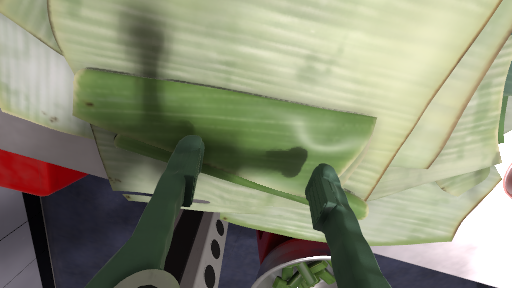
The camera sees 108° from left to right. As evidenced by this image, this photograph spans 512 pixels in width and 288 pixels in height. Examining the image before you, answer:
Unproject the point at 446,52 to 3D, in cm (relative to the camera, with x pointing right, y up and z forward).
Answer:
(14.6, 7.0, 14.5)

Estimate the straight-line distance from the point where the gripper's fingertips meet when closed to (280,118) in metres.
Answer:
0.045

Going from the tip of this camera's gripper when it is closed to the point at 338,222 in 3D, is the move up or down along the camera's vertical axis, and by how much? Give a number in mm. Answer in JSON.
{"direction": "down", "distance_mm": 22}

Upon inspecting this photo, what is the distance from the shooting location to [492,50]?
0.146 metres

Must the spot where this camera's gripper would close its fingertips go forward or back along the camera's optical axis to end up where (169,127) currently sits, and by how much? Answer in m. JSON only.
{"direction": "forward", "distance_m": 0.020}

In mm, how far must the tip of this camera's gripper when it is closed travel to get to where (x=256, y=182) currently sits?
40

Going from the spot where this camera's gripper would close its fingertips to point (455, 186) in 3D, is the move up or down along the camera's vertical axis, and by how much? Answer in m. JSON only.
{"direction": "down", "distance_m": 0.028}

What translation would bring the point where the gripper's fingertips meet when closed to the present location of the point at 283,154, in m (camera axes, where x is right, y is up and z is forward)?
(0.022, 0.008, 0.027)

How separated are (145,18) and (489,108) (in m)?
0.288

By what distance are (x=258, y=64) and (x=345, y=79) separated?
0.238ft

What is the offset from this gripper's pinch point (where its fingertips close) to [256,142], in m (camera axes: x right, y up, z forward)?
(-0.001, 0.019, 0.026)

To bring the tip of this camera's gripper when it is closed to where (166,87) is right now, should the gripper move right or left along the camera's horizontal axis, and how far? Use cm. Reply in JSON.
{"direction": "left", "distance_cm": 6.8}

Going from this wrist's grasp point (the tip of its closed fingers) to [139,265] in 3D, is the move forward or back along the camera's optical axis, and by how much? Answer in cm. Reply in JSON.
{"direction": "back", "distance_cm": 8.1}

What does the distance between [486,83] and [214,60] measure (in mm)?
225

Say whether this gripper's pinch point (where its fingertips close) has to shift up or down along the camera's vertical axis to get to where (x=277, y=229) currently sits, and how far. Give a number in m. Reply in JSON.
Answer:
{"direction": "down", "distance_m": 0.087}

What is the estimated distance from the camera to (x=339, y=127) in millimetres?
157

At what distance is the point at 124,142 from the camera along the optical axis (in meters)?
0.154

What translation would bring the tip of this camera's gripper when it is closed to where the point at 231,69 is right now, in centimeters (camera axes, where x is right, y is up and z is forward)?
(-2.1, 7.6, 1.4)

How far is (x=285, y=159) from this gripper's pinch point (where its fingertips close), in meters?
0.038

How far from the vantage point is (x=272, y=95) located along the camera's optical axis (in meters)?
0.160
